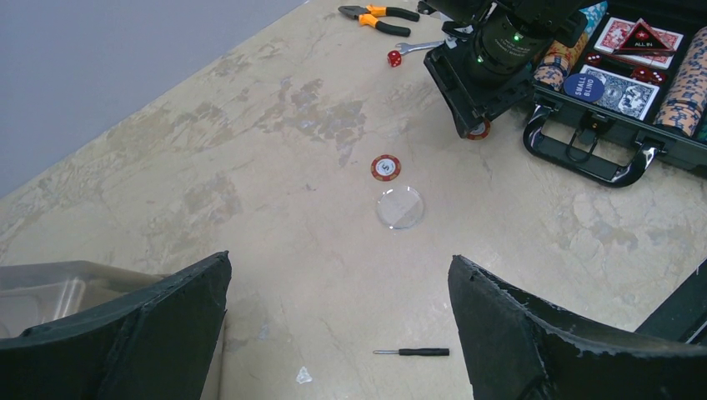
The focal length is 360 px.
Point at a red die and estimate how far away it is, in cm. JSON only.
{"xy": [393, 56], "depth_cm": 55.3}
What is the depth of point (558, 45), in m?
0.472
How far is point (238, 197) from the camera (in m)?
0.500
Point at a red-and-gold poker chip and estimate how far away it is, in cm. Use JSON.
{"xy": [386, 164], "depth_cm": 48.4}
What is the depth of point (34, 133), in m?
0.536
